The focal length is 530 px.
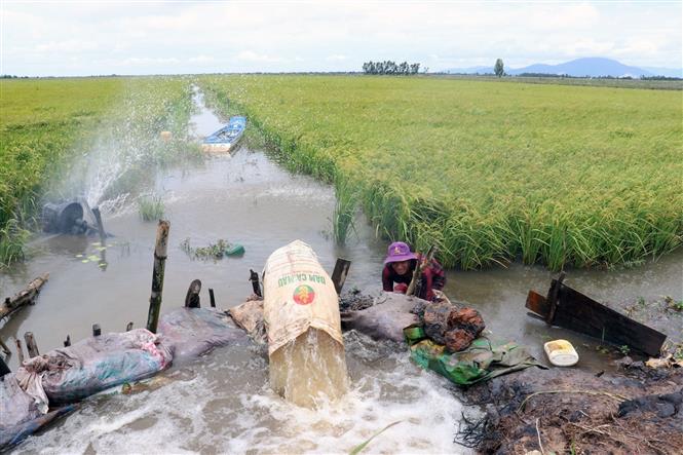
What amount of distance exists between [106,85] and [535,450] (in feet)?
180

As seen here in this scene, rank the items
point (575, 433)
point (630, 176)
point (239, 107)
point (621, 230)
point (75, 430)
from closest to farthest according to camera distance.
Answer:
point (575, 433) < point (75, 430) < point (621, 230) < point (630, 176) < point (239, 107)

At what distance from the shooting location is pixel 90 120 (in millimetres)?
19094

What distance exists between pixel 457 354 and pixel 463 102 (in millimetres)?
24956

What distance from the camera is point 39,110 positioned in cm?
2406

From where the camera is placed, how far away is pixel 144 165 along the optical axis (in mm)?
14484

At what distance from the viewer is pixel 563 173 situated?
398 inches

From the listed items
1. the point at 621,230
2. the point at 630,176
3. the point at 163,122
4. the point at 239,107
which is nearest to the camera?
the point at 621,230

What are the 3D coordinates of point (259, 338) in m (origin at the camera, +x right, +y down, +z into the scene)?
(-0.86, 1.15, 5.56)

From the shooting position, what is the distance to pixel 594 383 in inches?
174

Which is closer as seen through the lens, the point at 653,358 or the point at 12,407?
the point at 12,407

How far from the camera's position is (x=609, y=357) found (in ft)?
17.9

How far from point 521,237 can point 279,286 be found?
4.05 m

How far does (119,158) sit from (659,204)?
39.2 ft

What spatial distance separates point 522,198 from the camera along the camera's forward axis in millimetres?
7941

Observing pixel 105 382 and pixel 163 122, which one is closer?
pixel 105 382

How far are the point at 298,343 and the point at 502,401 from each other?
1809mm

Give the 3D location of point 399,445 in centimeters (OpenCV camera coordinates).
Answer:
(46, 174, 427)

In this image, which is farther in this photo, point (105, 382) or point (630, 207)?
point (630, 207)

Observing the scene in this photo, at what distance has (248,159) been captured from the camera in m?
16.5

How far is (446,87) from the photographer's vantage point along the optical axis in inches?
1692

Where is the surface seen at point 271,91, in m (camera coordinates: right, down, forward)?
(-4.91, -9.53, 37.53)

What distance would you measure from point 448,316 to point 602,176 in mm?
6197
